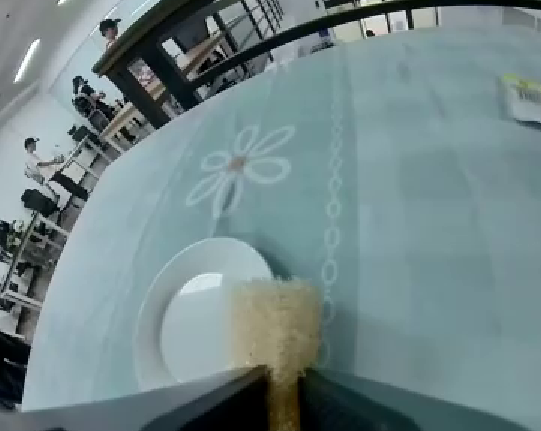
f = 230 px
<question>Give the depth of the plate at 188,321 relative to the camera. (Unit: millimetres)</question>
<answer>Its depth is about 179 mm.</answer>
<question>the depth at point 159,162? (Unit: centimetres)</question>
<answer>The camera is 42 cm from point 159,162.</answer>
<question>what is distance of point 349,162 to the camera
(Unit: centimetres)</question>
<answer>I'd estimate 20 cm.</answer>
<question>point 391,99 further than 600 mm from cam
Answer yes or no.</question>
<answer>No</answer>
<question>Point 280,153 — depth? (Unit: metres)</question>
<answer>0.26 m.</answer>
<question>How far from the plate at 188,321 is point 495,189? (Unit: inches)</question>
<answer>Roughly 11 in.</answer>
